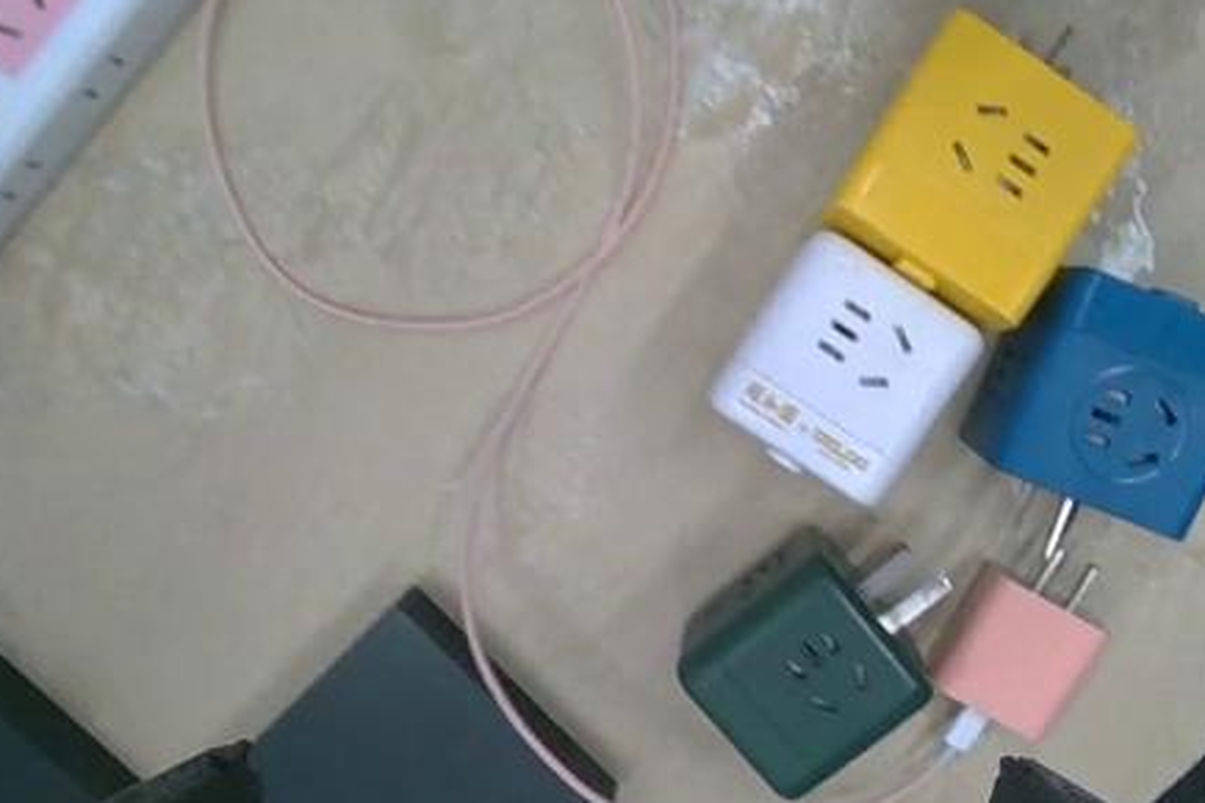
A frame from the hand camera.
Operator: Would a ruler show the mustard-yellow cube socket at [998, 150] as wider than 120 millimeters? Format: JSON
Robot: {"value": false}
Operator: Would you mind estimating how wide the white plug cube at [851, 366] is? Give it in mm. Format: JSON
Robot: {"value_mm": 55}
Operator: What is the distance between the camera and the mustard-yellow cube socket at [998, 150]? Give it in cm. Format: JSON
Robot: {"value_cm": 30.3}
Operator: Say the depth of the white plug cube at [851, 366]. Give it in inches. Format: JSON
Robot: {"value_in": 12.7}
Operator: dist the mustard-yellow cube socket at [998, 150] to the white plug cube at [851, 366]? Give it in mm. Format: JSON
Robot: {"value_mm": 66}
